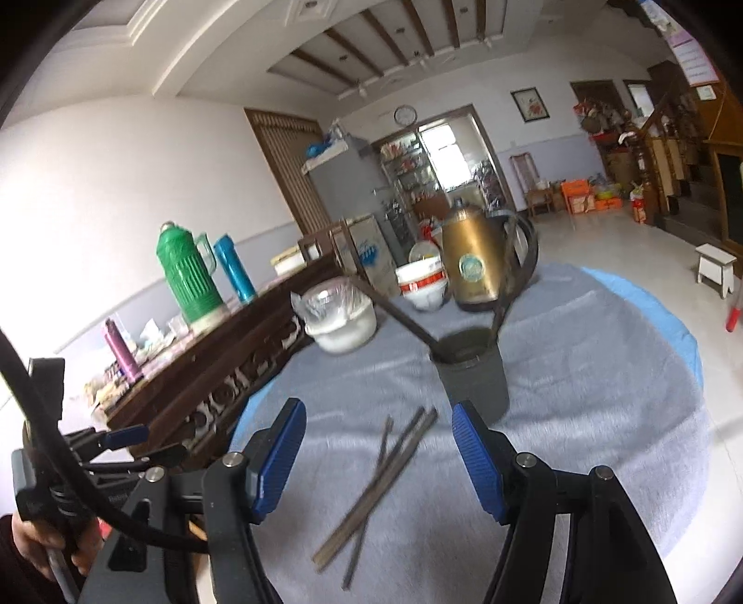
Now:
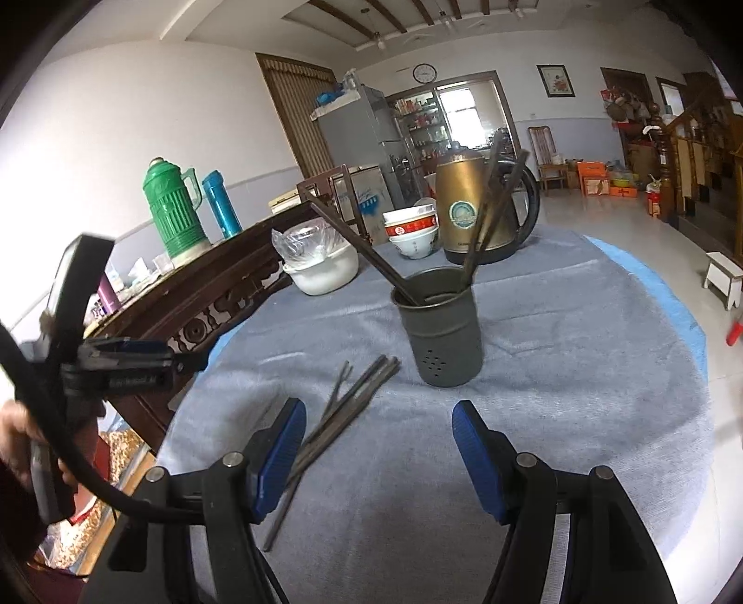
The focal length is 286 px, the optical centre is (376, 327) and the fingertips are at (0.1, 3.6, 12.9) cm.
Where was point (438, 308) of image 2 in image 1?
[473, 365]
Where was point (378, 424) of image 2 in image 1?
[429, 467]
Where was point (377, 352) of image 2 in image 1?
[415, 405]
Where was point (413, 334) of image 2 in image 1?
[451, 387]
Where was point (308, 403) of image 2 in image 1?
[357, 455]
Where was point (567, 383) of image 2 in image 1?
[582, 407]
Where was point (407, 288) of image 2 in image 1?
[441, 349]
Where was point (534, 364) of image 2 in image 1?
[553, 396]
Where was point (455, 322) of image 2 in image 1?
[486, 374]
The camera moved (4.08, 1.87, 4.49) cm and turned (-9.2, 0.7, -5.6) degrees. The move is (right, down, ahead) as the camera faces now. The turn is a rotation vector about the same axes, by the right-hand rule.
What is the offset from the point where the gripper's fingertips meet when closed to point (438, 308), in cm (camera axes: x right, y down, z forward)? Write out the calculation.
Match in image 1: (473, 365)
Lens distortion: too large to triangulate
Depth by eye: about 23.5 cm
Right of the camera = (x - centre x) * depth / focal length = (438 - 376) * 23.5 / 286 = 5.1 cm
Down from the camera = (y - centre y) * depth / focal length = (308 - 327) * 23.5 / 286 = -1.6 cm
From the fingertips = (right, down, depth) - fingertips = (5.1, -1.6, 23.5) - (0.1, 3.6, 12.9) = (5.0, -5.2, 10.6) cm
Between the fingers? no
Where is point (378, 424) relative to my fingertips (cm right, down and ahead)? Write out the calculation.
Match in image 1: (429, 467)
Lens distortion: too large to triangulate
Depth by eye: about 27.3 cm
Right of the camera: about 0.2 cm
Down from the camera: about 9.6 cm
From the fingertips = (right, down, depth) - fingertips = (0.2, 9.6, 27.3) - (0.1, 3.6, 12.9) = (0.1, 6.0, 14.4) cm
Between the fingers? no
